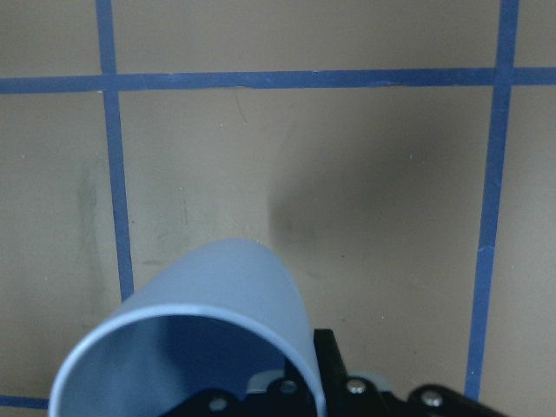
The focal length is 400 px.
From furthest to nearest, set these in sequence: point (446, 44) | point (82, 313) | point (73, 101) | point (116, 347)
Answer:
1. point (82, 313)
2. point (73, 101)
3. point (446, 44)
4. point (116, 347)

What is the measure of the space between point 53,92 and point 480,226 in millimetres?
283

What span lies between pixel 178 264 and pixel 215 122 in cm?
10.9

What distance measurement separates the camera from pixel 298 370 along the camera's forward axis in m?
0.12

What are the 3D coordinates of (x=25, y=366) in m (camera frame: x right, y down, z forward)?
(-0.196, 0.122, 0.304)

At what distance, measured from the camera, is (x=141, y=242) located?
0.895ft

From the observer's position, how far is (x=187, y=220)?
266mm

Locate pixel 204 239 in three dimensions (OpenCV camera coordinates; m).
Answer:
(-0.052, 0.022, 0.267)

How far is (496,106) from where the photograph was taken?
23.2 centimetres

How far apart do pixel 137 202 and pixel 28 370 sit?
16.5cm

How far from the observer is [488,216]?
245 mm

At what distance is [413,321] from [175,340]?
15.7 centimetres

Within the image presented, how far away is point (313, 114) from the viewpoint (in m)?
0.24

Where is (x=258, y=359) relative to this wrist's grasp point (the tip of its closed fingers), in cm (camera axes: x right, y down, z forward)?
(-2.3, 1.4, 3.3)

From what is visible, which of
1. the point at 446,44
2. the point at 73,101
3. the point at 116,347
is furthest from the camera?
the point at 73,101

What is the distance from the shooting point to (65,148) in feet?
0.87

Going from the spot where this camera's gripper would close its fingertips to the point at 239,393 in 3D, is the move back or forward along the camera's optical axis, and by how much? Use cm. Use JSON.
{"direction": "forward", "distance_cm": 2.0}

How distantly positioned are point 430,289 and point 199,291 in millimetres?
178

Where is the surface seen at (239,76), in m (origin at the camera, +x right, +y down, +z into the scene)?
(-0.027, -0.078, 0.243)

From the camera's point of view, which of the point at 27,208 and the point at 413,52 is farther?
the point at 27,208

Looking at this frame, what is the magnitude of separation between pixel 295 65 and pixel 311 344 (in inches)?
6.50

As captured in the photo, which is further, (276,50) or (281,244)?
(281,244)

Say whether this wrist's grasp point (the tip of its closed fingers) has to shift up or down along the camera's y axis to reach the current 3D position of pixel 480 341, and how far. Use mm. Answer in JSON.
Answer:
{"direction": "down", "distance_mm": 29}

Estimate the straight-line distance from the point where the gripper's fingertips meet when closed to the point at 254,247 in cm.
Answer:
6.8

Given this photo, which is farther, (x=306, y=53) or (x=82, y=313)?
(x=82, y=313)

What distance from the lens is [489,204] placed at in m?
0.24

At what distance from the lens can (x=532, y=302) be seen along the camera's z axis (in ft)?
0.83
